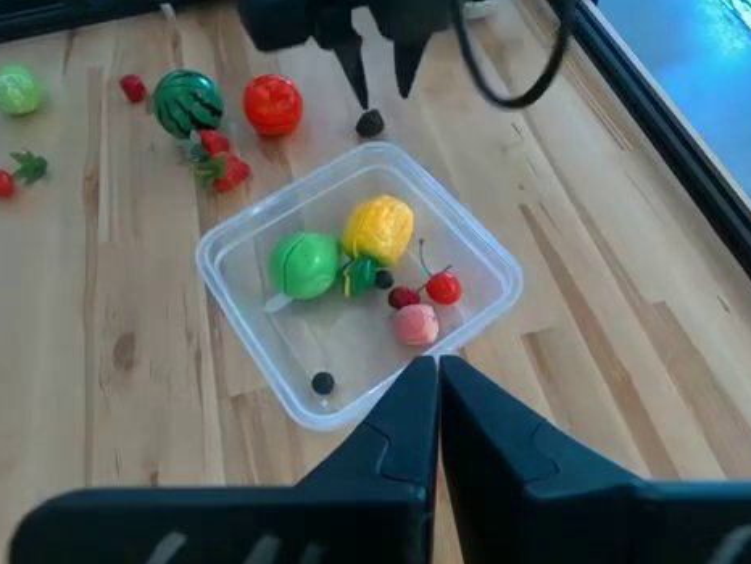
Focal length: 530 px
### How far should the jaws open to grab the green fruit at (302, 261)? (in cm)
5.3 cm

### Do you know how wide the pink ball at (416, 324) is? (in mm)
31 mm

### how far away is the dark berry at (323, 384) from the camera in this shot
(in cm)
36.6 cm

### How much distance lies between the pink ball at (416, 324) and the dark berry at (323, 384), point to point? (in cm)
7.7 cm

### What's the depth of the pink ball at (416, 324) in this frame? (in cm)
37.4 cm

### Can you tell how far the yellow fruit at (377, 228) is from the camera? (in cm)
39.1 cm

